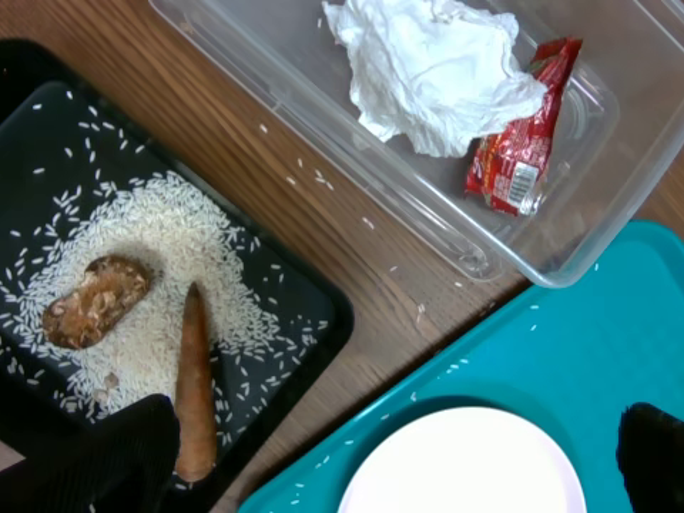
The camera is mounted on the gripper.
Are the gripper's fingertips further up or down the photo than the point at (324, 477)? up
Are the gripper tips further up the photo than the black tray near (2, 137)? no
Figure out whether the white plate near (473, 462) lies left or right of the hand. right
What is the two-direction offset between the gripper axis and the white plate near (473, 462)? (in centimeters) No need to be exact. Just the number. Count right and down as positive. 5, 21
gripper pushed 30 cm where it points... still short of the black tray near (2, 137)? no
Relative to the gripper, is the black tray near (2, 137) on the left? yes
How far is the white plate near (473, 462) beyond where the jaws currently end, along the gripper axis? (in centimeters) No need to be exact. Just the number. 17
